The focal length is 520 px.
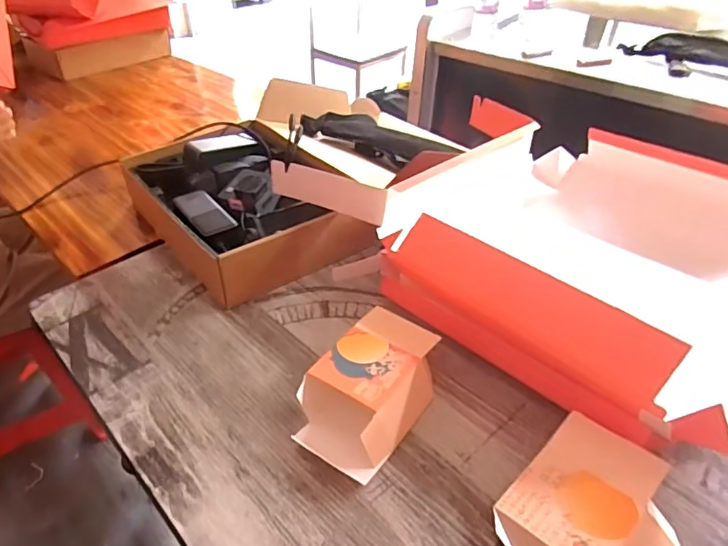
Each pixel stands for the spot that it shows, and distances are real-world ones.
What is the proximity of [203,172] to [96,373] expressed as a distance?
15.34 inches

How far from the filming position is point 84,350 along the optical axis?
0.606 meters

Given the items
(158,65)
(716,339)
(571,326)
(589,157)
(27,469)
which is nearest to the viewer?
(571,326)

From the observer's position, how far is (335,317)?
26.32 inches

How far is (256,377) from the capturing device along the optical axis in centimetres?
58.3

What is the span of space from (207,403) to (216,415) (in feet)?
0.069

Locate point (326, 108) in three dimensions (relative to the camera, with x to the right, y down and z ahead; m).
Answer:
(-0.080, -0.329, 1.051)

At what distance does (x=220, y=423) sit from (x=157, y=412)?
0.236 ft

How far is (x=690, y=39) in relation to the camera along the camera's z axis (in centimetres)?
127.2

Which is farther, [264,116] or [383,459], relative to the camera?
[264,116]

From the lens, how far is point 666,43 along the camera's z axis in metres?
1.306

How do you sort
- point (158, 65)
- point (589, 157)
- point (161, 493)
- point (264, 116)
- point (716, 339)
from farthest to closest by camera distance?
point (158, 65) → point (264, 116) → point (589, 157) → point (716, 339) → point (161, 493)

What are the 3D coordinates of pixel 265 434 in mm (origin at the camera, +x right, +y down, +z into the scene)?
(-102, 166, 522)

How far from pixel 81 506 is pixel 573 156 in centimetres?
138.7

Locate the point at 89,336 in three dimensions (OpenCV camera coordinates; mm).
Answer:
(-350, 80, 627)

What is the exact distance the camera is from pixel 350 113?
1.118 metres

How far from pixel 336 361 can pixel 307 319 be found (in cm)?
13.1

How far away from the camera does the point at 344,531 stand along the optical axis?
0.446 m

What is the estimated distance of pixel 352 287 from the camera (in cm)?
71.4

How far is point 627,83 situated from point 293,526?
116.4 centimetres

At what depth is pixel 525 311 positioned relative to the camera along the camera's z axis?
1.807 ft

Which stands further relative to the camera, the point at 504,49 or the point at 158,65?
the point at 158,65
